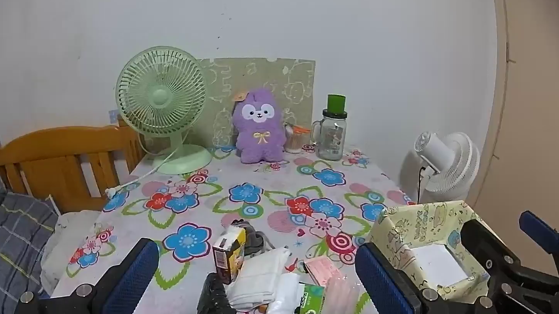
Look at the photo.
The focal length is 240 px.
To move the purple plush onto the spot of the green fan by the shortest path, which way does it go in the image, left or right?
left
Suppose the green fan stays put and the purple plush is blown toward it. Would the purple plush drift to the right in the photo?
no
